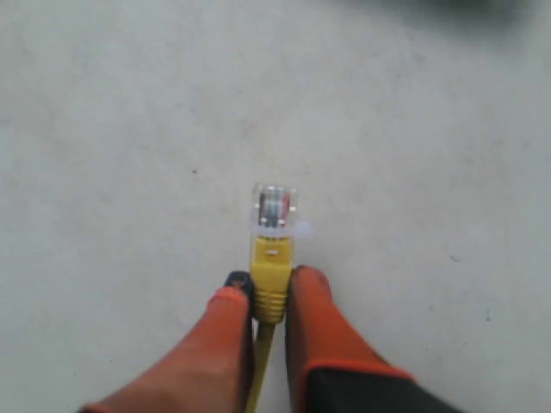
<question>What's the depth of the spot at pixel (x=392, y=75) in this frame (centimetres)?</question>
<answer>15.0</answer>
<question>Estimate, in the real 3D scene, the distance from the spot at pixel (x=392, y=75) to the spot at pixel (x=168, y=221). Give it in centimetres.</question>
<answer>9.6</answer>
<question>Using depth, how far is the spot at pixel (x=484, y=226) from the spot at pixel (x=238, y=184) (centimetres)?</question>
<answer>9.5</answer>
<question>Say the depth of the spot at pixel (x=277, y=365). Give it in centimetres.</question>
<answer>17.3</answer>
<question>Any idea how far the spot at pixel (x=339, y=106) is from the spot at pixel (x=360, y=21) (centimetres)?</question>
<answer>2.9</answer>
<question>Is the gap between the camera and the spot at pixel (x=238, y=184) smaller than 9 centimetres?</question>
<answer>no</answer>
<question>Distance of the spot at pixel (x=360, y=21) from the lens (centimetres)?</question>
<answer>14.6</answer>
